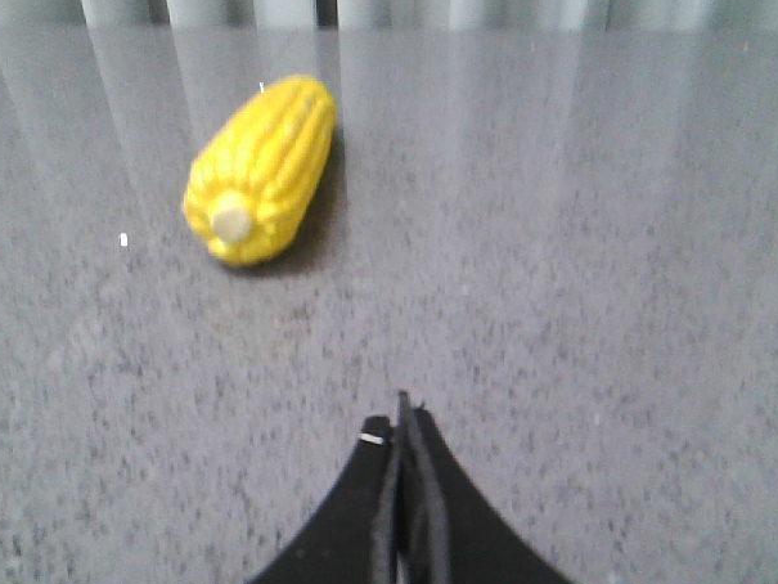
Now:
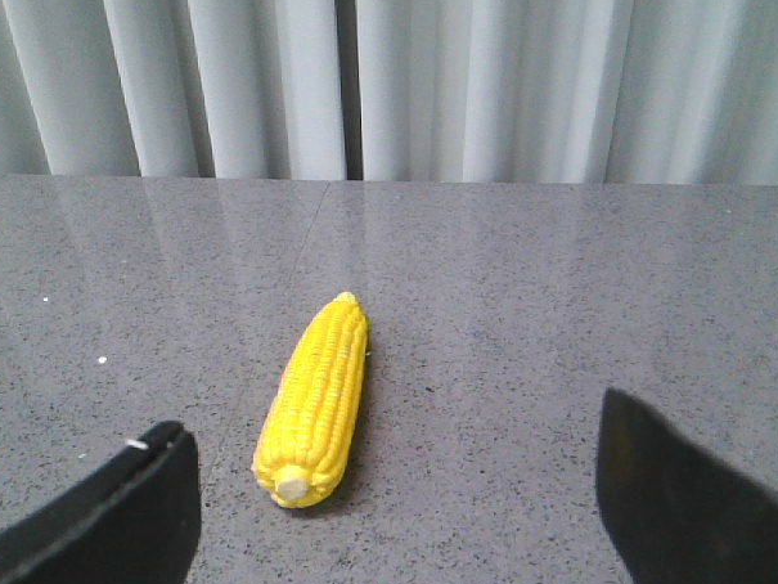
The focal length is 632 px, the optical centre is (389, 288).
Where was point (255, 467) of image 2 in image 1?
[185, 205]
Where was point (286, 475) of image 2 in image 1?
[222, 204]
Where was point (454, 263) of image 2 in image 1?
[440, 84]
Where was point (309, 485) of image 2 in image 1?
[254, 219]
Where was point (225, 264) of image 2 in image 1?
[173, 85]
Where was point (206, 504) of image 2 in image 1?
[128, 269]
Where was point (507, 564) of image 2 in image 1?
[505, 313]
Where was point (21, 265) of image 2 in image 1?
out of view
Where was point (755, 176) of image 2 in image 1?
[770, 24]
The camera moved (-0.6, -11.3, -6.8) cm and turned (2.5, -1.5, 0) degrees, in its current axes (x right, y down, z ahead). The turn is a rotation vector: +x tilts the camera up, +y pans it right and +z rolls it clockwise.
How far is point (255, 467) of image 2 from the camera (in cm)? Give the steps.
Same point in image 1: (185, 205)
Lens distortion: small
Corrected for the turn = (185, 205) rotated by (-2.5, 1.5, 0) degrees = (204, 233)
Shift in y = 233 − 467 = -234 px
Pixels from centre = 233 − 288 = -55 px
Depth = (focal length × move down − pixels from centre × move ahead) ÷ shift = (632 × (-11.3) − (-55) × (-6.8)) ÷ (-234) = (-7141.6 − 374) ÷ (-234) = -7515.6 ÷ (-234) = 32.1 cm
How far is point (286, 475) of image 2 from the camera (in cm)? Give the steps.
Same point in image 1: (222, 204)
Lens distortion: small
Corrected for the turn = (222, 204) rotated by (-2.5, 1.5, 0) degrees = (240, 232)
Shift in y = 232 − 475 = -243 px
Pixels from centre = 232 − 288 = -56 px
Depth = (focal length × move down − pixels from centre × move ahead) ÷ shift = (632 × (-11.3) − (-56) × (-6.8)) ÷ (-243) = (-7141.6 − 380.8) ÷ (-243) = -7522.4 ÷ (-243) = 31.0 cm
